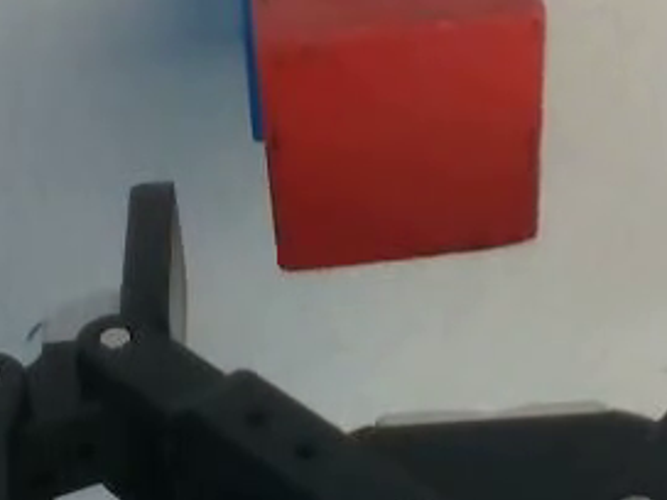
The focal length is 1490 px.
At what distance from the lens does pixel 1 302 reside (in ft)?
1.323

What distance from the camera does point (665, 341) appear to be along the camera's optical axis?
0.430 m

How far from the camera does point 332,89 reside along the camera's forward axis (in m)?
0.258

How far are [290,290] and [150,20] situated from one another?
3.40 inches

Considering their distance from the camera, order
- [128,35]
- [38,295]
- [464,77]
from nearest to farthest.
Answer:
[464,77] < [128,35] < [38,295]

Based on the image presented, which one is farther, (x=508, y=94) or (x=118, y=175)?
(x=118, y=175)

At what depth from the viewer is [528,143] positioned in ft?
0.880

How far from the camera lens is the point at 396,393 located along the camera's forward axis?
0.432 metres

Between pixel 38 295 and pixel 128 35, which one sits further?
pixel 38 295

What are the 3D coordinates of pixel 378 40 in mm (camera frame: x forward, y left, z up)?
(254, -7, 35)

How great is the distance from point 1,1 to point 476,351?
163 mm

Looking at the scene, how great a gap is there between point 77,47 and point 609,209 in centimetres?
14.5

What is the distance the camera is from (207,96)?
375 mm

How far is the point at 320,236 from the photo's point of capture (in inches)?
10.79

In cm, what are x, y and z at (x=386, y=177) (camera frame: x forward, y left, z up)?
(26.9, -0.9, 1.3)

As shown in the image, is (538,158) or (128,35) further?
(128,35)

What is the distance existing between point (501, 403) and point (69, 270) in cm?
13.2

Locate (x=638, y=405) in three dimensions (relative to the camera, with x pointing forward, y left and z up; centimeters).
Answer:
(44.2, -9.0, -4.6)

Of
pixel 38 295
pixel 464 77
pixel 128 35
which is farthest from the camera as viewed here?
pixel 38 295

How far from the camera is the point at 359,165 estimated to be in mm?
267

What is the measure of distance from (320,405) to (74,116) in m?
0.114

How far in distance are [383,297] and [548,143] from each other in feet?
0.202

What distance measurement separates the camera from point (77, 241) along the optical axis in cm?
39.4
